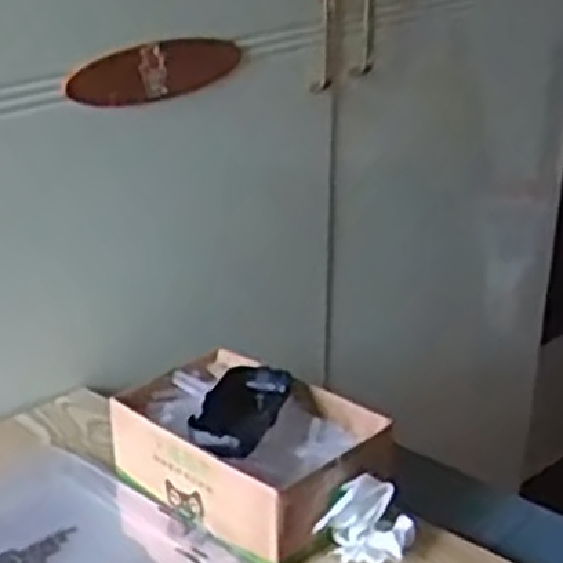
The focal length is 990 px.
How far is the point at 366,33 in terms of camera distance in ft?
3.692

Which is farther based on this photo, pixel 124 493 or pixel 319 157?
pixel 319 157

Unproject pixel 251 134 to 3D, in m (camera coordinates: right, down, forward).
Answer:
(-0.035, -0.162, 1.134)

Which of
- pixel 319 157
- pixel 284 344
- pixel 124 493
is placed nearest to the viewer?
pixel 124 493

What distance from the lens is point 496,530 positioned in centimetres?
80.0

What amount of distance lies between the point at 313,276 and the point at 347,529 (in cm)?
55.0

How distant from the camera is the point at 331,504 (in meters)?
0.698

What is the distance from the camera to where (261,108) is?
3.627 feet

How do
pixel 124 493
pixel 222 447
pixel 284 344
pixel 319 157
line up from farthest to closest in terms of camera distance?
pixel 284 344
pixel 319 157
pixel 124 493
pixel 222 447

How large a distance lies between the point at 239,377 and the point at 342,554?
6.48 inches

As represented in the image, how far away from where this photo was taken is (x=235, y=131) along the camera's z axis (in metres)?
1.137

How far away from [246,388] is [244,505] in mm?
128

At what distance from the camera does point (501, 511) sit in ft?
2.625

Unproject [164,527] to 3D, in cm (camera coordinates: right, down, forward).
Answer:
(-8.7, 18.5, 72.8)

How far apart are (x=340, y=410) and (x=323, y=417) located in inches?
0.64

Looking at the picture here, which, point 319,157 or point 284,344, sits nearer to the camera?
point 319,157

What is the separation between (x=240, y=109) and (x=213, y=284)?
242 millimetres

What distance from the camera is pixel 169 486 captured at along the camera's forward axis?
0.738m

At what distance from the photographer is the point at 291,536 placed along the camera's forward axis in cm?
66.6

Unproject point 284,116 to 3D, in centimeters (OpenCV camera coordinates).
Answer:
(0.1, -17.6, 110.5)

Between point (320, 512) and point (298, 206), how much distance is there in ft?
1.769

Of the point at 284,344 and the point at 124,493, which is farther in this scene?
the point at 284,344

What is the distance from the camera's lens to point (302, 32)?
40.80 inches
